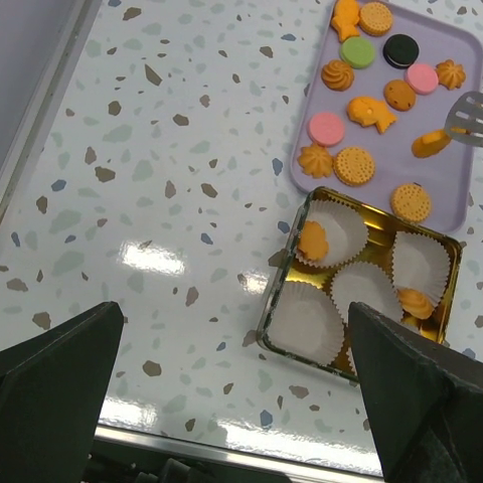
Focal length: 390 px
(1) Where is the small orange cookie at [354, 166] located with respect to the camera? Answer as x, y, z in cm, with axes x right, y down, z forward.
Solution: [11.6, -9.1, 45.6]
